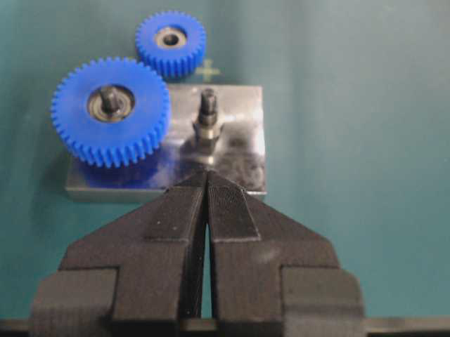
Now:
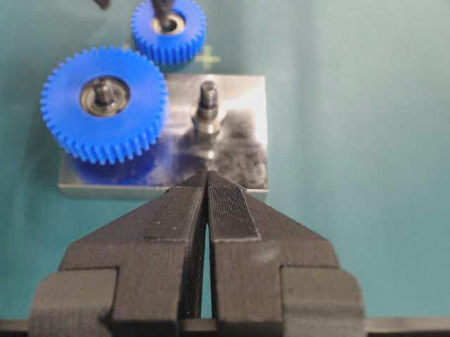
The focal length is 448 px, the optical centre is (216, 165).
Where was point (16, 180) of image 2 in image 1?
[25, 184]
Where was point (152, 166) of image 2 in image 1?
[155, 170]
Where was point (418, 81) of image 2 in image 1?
[409, 90]
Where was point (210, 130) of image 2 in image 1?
[210, 136]
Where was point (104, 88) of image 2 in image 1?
[110, 96]
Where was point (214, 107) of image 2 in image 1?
[214, 114]
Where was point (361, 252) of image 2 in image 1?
[355, 252]
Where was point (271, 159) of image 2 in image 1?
[269, 163]
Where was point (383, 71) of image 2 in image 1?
[375, 81]
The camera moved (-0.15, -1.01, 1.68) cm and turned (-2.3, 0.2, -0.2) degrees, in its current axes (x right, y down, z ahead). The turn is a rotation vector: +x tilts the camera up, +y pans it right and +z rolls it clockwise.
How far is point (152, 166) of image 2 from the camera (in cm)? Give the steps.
In image 1: (155, 170)
Lens distortion: small
With the camera's turn undone = (155, 170) rotated by (2.3, -0.2, 0.2) degrees = (153, 152)
Disparity in y = 152 - 166 = -14 px
Pixels from centre = 152 - 165 = -13 px
Depth = (focal length × move down - pixels from centre × move ahead) / disparity = (448 × (-1.01) - (-13) × 1.68) / (-14) = (-452.48 - (-21.84)) / (-14) = -430.64 / (-14) = 30.8 cm
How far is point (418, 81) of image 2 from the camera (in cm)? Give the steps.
In image 1: (409, 90)
Lens distortion: small
With the camera's turn undone = (409, 90) rotated by (2.3, -0.2, 0.2) degrees = (409, 72)
Disparity in x = 409 - 418 = -9 px, too small to triangulate
Depth by eye ≈ 38.7 cm
